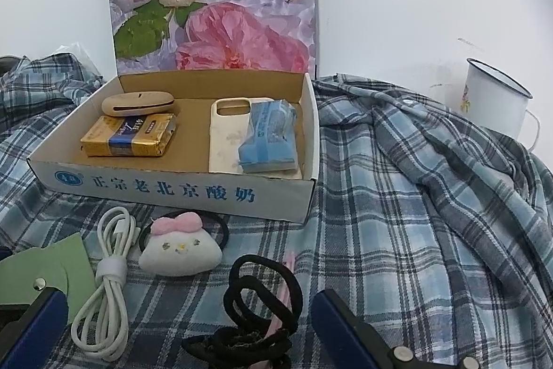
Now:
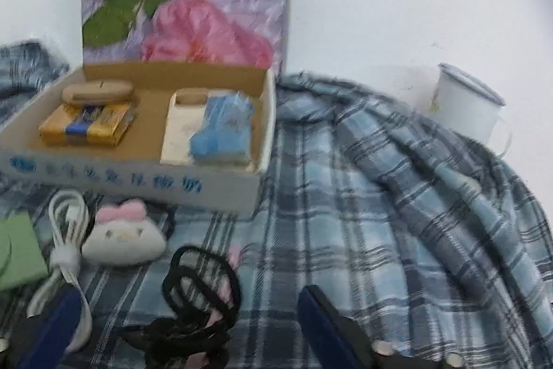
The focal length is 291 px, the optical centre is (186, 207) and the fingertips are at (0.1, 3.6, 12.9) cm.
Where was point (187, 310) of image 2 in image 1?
[248, 319]
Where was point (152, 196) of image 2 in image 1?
[203, 206]
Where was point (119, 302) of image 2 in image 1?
[180, 314]
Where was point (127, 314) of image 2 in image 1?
[188, 325]
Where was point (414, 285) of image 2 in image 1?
[457, 285]
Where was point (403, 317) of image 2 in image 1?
[448, 317]
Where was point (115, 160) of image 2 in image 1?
[162, 171]
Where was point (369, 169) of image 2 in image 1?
[410, 171]
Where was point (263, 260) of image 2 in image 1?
[317, 266]
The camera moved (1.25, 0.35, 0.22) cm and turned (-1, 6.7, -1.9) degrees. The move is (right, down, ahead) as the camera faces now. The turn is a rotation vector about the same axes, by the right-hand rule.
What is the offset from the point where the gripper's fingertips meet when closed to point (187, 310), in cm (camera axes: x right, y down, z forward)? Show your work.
In image 1: (248, 319)
Lens distortion: too large to triangulate
Depth by eye ≈ 13.9 cm
Right of the camera ≈ 0.0 cm
Down from the camera ≈ 5.2 cm
From the fingertips = (right, down, depth) - fingertips = (0.0, 5.2, 13.9) - (0.1, 3.6, 12.9) = (-0.1, 1.6, 1.0) cm
Between the fingers? maybe
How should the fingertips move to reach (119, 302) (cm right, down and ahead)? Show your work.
In image 1: (180, 314)
Lens distortion: too large to triangulate
Depth by eye ≈ 15.5 cm
Right of the camera ≈ -3.8 cm
Down from the camera ≈ 5.4 cm
From the fingertips = (right, down, depth) - fingertips = (-3.8, 5.4, 15.5) - (0.1, 3.6, 12.9) = (-3.9, 1.8, 2.6) cm
Between the fingers? no
